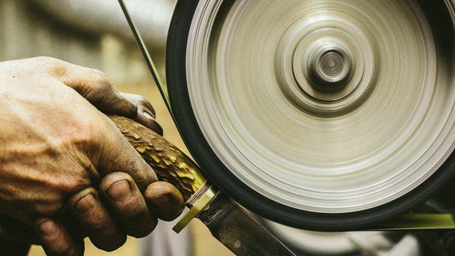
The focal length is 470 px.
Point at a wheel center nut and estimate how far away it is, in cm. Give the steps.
Location: (328, 67)
Edge pixels: (326, 90), (331, 43)
Size in the image = sqrt((331 - 326)**2 + (90 - 43)**2) = 47 px
Actual size ~ 3.4 cm
Depth = focal length * actual size / size in the image = 470 * 3.4 / 47 = 34.0 cm
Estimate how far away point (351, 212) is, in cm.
33.3
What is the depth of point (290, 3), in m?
0.344
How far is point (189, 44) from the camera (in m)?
0.332
